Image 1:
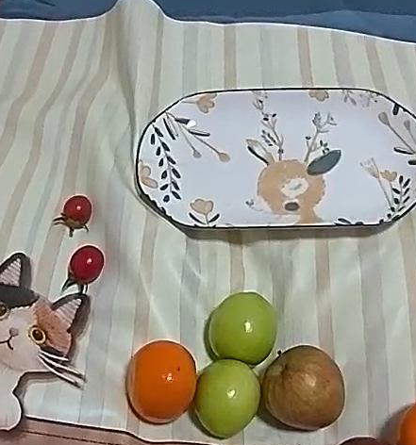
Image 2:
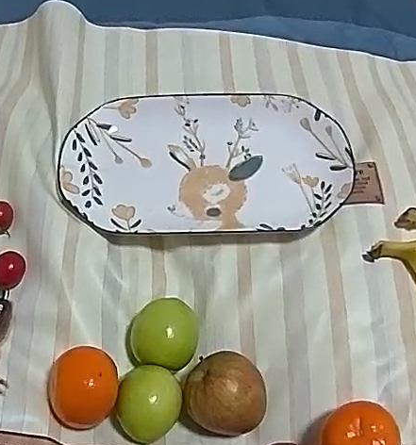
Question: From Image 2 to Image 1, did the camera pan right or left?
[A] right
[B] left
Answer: B

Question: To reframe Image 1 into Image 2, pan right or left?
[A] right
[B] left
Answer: A

